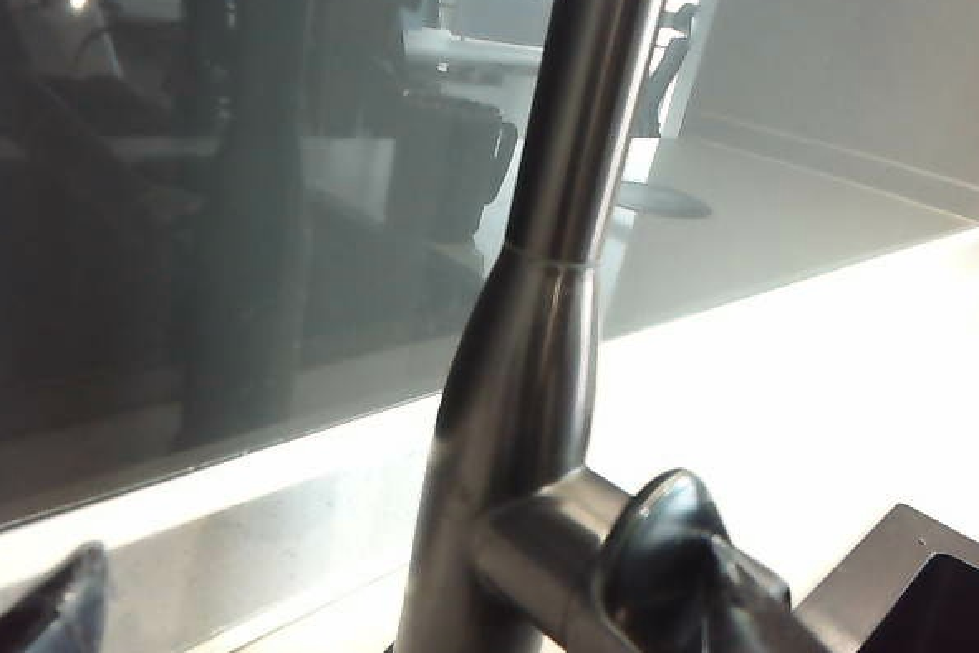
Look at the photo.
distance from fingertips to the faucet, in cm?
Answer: around 8.5 cm
